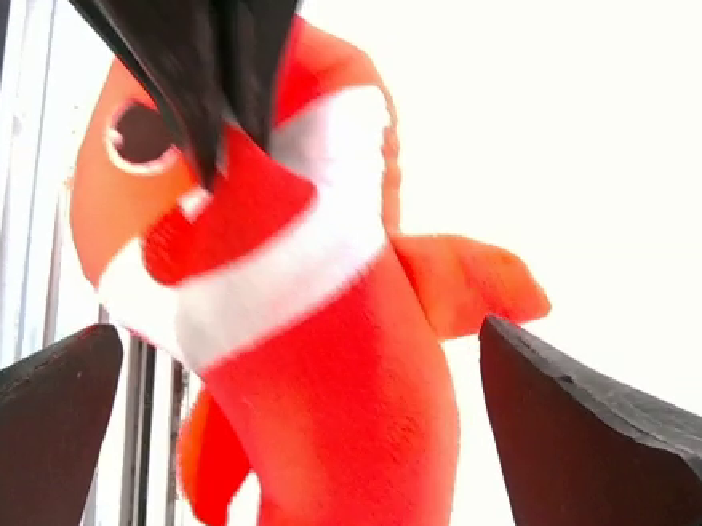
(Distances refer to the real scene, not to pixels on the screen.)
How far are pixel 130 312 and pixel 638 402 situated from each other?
0.13 m

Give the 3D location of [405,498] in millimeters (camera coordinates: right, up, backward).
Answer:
(13, -56, -152)

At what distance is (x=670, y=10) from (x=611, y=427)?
29.0 cm

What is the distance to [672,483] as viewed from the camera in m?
0.07

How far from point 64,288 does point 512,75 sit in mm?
250

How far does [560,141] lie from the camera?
11.89 inches

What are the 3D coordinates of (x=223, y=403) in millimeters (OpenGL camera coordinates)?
(-33, -36, -162)

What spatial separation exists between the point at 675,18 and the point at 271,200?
0.825ft

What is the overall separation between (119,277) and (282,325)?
54 millimetres

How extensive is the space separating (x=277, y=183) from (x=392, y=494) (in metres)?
0.08

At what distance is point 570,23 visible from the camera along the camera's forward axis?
312mm

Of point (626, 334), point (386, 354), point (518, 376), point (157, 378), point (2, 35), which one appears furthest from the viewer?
point (2, 35)

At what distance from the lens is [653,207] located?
11.49 inches

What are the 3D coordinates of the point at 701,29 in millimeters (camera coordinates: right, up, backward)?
(166, 111, -303)

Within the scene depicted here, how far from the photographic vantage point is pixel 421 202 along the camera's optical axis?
30.5 cm

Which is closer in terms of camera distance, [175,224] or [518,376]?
[518,376]

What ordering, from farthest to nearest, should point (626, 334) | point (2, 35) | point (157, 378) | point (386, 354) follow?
point (2, 35) → point (157, 378) → point (626, 334) → point (386, 354)

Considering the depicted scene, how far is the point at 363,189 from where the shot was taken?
16.7 cm

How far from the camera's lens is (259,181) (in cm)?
15.6

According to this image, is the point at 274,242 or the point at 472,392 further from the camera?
the point at 472,392

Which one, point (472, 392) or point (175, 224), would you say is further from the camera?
point (472, 392)

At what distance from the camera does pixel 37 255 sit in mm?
325

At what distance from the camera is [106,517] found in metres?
0.30
